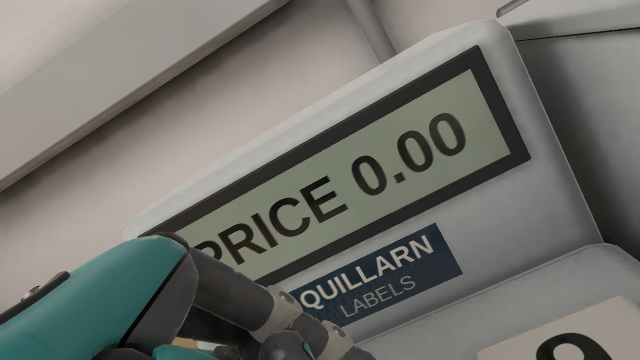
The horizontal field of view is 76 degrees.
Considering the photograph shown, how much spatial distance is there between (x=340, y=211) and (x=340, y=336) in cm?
6.4

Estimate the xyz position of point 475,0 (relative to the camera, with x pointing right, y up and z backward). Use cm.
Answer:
(13.0, 15.0, -34.4)

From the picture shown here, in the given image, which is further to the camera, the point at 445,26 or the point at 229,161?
the point at 445,26

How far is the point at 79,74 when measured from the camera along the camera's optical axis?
346 millimetres

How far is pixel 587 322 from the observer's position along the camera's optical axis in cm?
11.0

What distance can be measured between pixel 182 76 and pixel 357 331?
29.9cm

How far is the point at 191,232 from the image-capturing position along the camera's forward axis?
16.8 cm

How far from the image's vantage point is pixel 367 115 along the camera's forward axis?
0.489ft

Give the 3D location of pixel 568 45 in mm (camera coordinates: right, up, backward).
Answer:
(82, 44, -135)

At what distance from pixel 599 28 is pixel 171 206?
160mm

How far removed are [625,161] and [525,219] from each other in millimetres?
37

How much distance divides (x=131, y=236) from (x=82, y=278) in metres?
0.121

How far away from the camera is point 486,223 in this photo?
6.24 inches

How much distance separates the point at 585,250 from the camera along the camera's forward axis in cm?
14.8

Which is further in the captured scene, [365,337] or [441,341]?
[365,337]

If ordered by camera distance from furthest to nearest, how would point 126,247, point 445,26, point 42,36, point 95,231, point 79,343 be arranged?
point 95,231, point 42,36, point 445,26, point 126,247, point 79,343

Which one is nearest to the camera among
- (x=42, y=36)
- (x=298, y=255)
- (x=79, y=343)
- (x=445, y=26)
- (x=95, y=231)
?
(x=79, y=343)

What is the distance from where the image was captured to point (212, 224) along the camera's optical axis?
166 mm

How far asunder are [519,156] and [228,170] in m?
0.110

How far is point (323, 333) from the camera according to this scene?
0.099 meters

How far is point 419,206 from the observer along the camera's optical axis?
157mm

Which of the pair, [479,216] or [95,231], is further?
[95,231]

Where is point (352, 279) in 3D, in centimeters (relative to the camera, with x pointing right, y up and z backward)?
(1.3, -4.1, -17.0)
